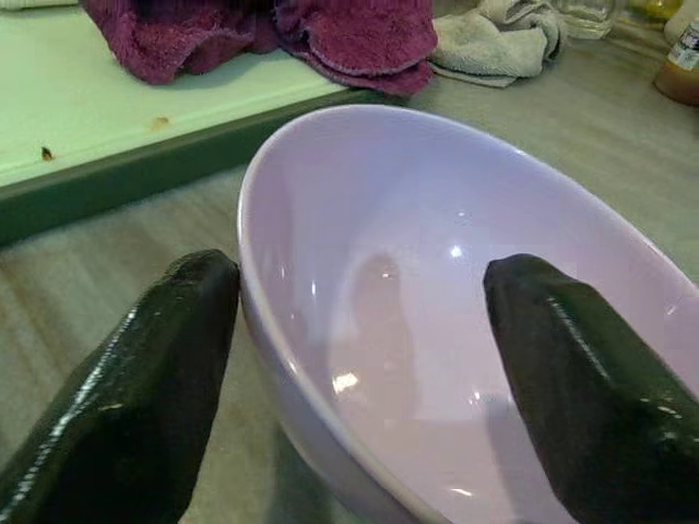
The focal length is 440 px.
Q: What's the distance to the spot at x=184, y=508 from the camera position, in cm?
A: 6.9 centimeters
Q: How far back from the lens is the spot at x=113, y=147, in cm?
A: 20.0 centimeters
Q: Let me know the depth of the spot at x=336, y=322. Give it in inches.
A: 5.9 inches
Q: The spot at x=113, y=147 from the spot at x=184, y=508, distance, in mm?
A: 178 millimeters
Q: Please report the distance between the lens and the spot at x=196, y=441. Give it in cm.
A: 7.1 centimeters
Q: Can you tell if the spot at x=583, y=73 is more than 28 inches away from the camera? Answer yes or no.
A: no
